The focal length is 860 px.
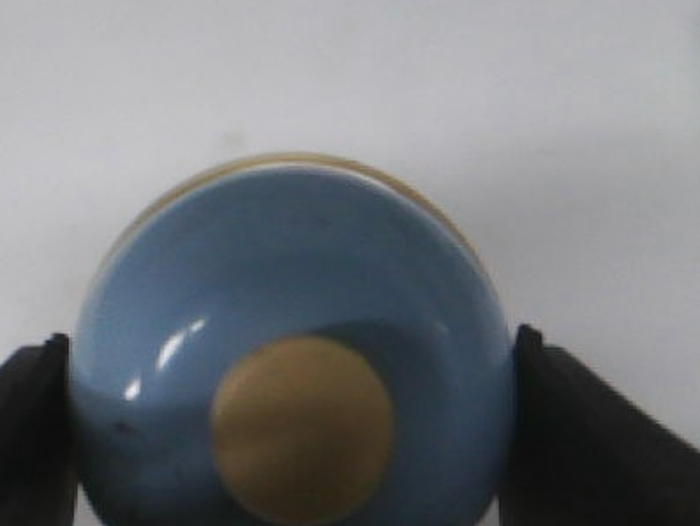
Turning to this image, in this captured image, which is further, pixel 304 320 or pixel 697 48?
pixel 697 48

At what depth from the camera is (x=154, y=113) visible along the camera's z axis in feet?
0.667

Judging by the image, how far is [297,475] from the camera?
93 mm

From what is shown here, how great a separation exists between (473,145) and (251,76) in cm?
5.6

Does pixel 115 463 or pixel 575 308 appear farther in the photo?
pixel 575 308

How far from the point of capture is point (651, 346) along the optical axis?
0.686 ft

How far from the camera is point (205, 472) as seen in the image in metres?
0.095

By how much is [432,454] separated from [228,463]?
23mm

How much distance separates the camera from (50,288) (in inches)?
7.81

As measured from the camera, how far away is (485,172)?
0.209m

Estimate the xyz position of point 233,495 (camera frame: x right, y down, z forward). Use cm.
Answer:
(-1.3, 2.5, 9.4)

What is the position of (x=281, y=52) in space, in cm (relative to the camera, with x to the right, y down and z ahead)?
(-1.7, -5.1, 20.7)

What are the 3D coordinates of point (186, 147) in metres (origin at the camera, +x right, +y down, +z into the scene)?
(-0.039, -0.028, 0.203)

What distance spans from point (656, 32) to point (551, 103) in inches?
1.23

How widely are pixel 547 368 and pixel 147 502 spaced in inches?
1.97

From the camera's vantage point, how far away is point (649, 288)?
210 mm

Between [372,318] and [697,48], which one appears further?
[697,48]

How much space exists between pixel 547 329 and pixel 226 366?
5.06 inches

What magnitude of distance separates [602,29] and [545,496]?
141mm

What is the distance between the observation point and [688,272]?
21.1 centimetres

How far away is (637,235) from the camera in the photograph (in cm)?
21.1
